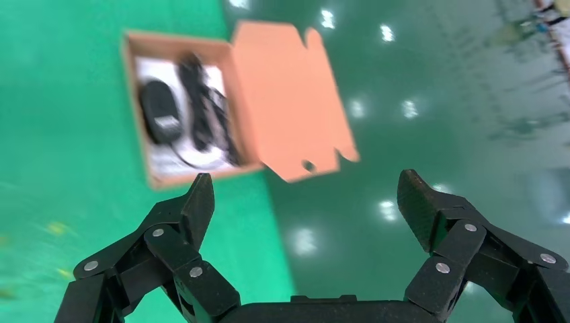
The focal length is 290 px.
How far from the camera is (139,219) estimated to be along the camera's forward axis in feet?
1.409

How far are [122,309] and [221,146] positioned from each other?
45.0 centimetres

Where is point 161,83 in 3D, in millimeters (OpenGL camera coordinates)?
(-209, 135, -486)

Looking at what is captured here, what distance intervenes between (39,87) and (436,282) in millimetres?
524

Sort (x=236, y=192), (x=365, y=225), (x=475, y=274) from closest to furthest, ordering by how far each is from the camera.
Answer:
1. (x=475, y=274)
2. (x=236, y=192)
3. (x=365, y=225)

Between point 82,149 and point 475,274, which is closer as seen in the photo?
point 475,274

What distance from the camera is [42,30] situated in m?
0.427

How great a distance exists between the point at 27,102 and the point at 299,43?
478mm

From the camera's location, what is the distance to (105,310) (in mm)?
79

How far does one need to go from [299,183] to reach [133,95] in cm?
34.5

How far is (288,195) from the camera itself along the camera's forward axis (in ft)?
1.948

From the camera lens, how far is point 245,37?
1.845 feet

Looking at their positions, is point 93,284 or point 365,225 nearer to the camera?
point 93,284

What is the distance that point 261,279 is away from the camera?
51.1cm

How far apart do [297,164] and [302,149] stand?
0.032 m

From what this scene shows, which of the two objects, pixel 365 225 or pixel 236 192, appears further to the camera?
pixel 365 225

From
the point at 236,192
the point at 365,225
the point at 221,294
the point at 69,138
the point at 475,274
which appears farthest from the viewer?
the point at 365,225

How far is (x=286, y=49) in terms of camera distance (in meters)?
0.604

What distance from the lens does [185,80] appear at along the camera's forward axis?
1.716 ft

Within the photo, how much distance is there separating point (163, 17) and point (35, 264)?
446 millimetres

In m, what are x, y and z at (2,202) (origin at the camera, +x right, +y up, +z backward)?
(-0.343, -0.045, -0.350)

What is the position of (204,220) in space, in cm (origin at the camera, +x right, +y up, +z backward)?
(-3.7, -2.5, -13.1)

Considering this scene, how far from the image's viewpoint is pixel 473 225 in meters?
0.100
